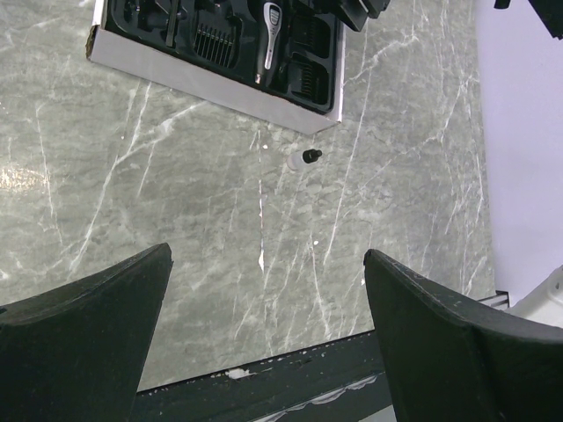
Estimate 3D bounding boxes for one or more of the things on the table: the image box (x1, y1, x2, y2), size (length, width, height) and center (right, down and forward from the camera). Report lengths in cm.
- small clear bottle: [287, 149, 322, 171]; [2.4, 2.0, 5.1]; [2.9, -6.5, 43.0] cm

